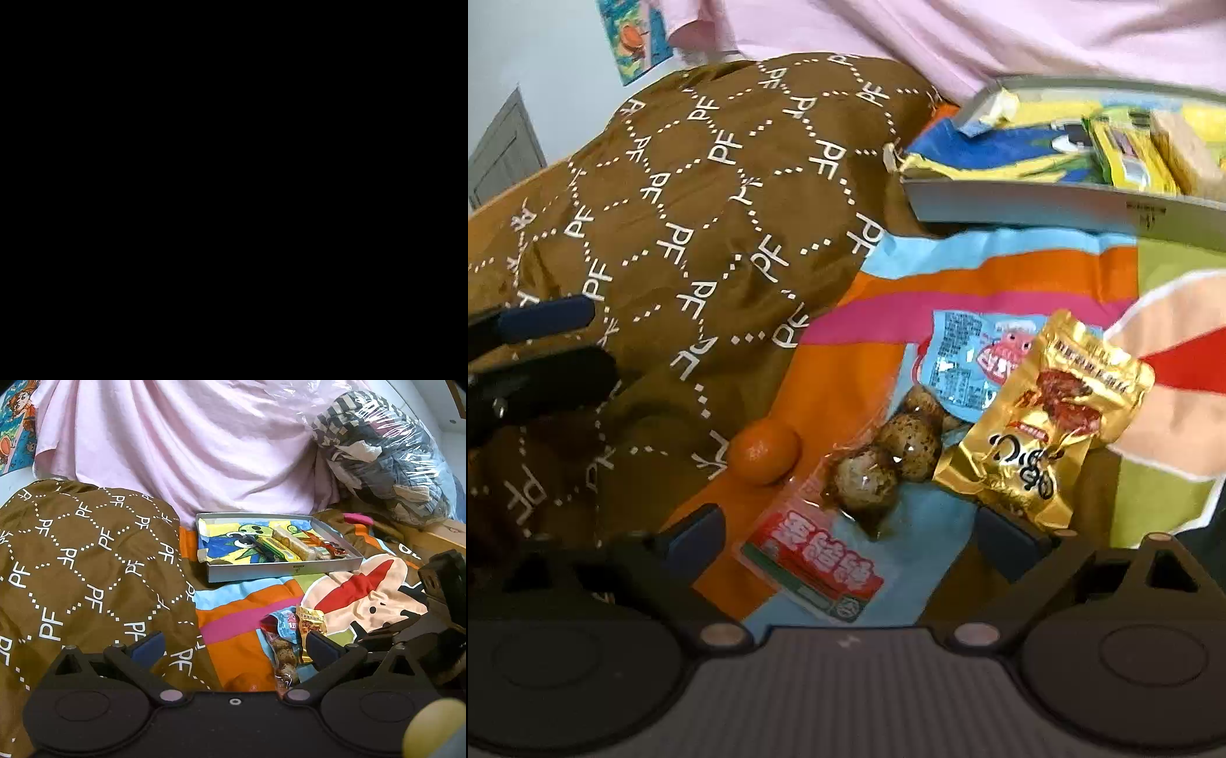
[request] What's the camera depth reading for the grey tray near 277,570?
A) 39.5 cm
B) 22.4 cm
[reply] A
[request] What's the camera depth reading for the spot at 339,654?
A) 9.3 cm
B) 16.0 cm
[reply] A
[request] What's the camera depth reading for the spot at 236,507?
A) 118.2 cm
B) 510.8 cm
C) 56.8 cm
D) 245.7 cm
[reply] C
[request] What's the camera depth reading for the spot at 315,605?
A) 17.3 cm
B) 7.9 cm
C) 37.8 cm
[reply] C
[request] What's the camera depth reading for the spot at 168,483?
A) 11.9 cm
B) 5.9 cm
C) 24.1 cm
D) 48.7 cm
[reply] D
